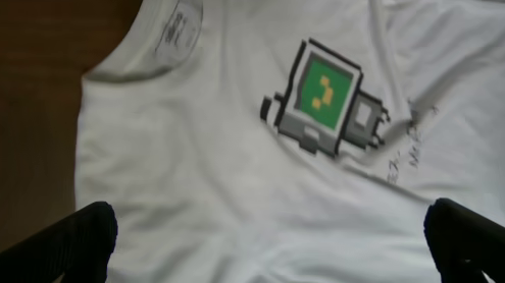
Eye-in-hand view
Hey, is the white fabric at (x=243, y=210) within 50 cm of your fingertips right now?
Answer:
yes
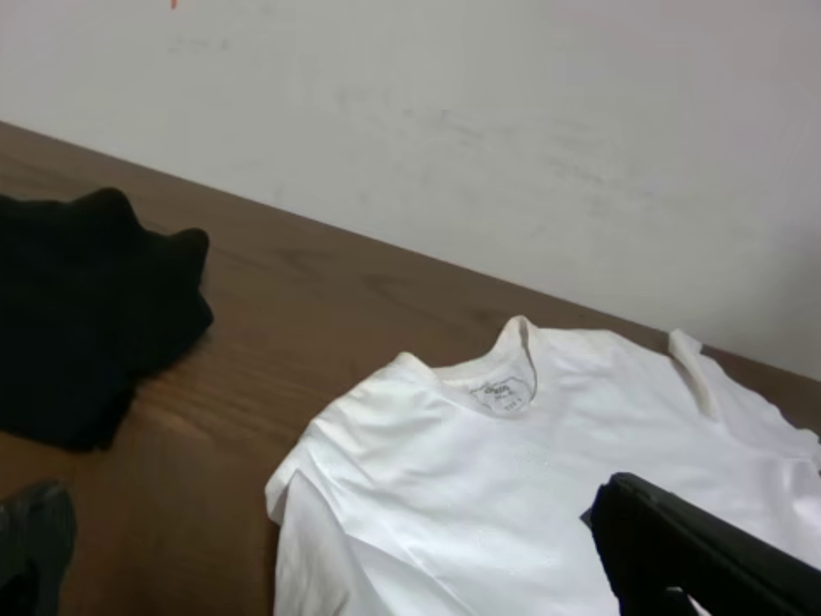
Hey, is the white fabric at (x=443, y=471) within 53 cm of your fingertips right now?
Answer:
yes
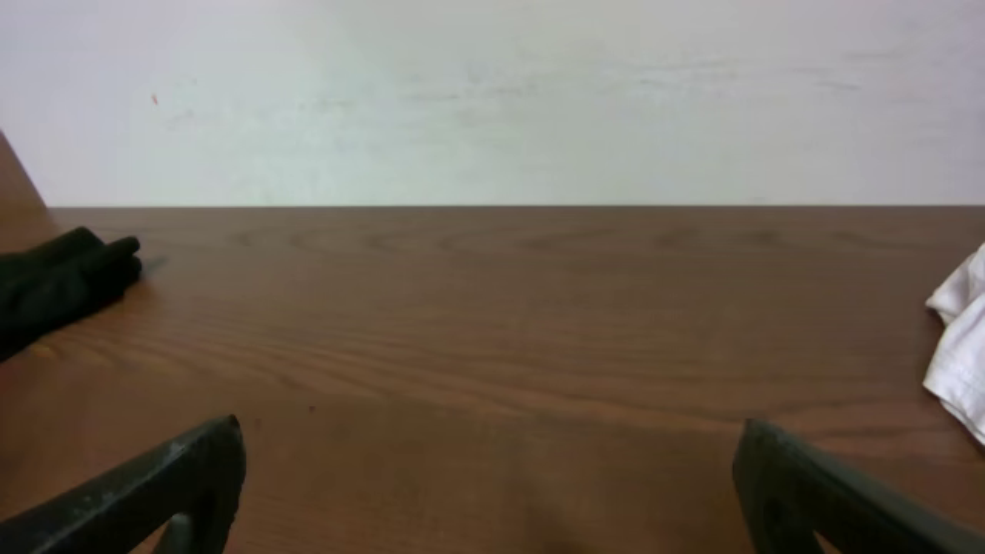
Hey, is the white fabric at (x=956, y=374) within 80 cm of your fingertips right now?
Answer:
yes
